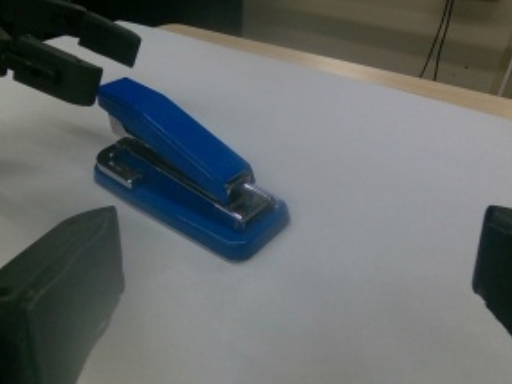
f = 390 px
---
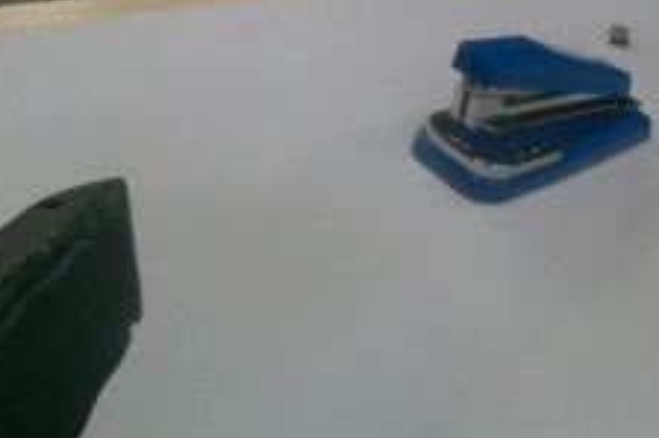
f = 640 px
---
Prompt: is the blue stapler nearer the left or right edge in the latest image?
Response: Right.

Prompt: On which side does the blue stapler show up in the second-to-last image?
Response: Left.

